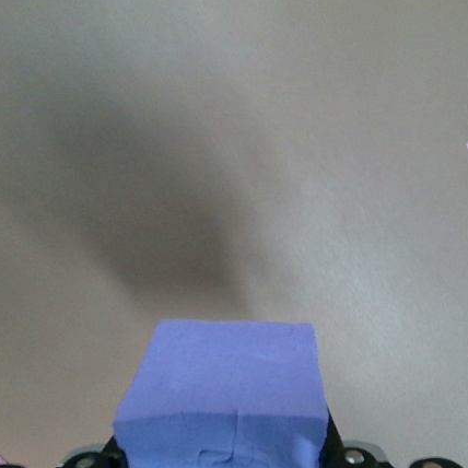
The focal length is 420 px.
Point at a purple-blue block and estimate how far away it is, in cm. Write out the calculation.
Location: (221, 420)
Edges: (115, 420), (327, 420)
Size in the image = 327 − 115 = 212 px
True size ≈ 5.9 cm
Depth = focal length × true size / size in the image = 420 × 5.9 / 212 = 11.7 cm
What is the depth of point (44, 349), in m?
0.290
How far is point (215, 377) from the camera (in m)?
0.133
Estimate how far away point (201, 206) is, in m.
0.274
